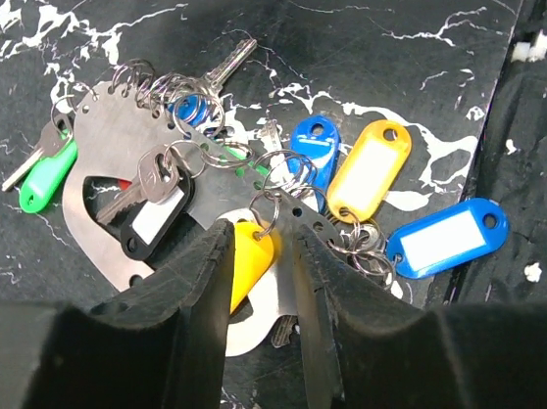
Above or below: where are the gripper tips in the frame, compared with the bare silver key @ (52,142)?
below
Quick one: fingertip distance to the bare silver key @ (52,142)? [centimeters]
13.6 cm
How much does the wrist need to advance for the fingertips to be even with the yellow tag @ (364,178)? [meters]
0.031 m
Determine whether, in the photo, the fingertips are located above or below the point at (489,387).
above
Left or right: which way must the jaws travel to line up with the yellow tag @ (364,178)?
right
